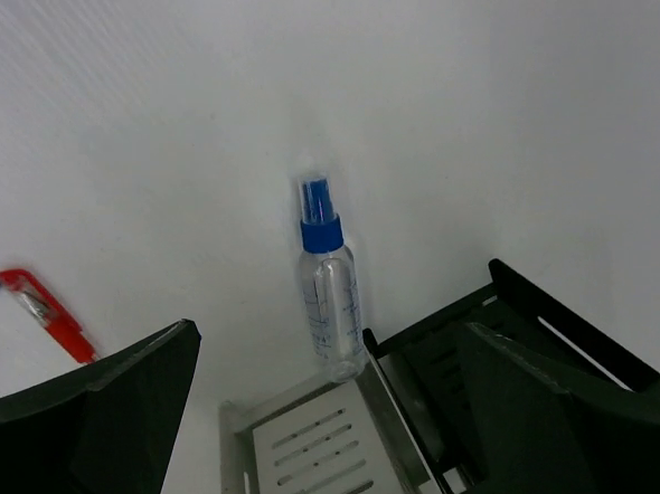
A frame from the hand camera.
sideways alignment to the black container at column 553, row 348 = 125 mm right
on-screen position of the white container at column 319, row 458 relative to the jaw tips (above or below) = below
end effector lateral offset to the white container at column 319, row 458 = 3 mm left
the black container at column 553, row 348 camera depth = 241 mm
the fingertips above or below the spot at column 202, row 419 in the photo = above
